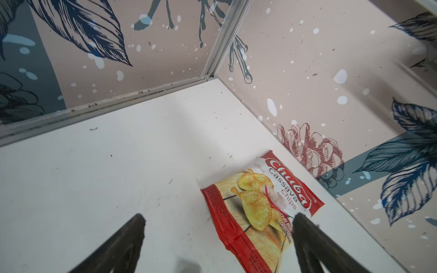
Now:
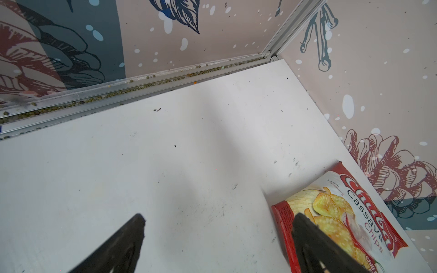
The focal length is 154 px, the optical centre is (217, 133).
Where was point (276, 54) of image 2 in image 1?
[213, 76]
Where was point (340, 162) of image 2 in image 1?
[270, 150]
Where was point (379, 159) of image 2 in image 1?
[302, 144]
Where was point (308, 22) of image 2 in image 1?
[229, 49]
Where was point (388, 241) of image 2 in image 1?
[305, 202]
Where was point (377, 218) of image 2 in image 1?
[294, 186]
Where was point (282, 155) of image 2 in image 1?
[217, 151]
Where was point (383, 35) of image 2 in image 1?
[276, 53]
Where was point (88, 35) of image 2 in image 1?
[22, 76]
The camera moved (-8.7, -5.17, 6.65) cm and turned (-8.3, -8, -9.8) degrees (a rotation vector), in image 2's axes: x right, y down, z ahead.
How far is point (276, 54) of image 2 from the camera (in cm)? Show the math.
In image 1: (213, 76)
Lens distortion: small, but non-square pixels can throw off triangulation
Depth ≈ 52.6 cm
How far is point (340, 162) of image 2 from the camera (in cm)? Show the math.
In image 1: (270, 150)
Lens distortion: small
With the camera's turn undone = (270, 150) rotated by (8.3, 8, 9.8) degrees = (293, 139)
Shift in x = 293 − 340 = -47 px
Pixels from centre = 293 − 217 = 76 px
Depth = (focal length × move right − pixels from centre × move ahead) / shift = (154 × (-8.7) − 76 × 6.65) / (-47) = (-1339.8 − 505.4) / (-47) = -1845.2 / (-47) = 39.3 cm
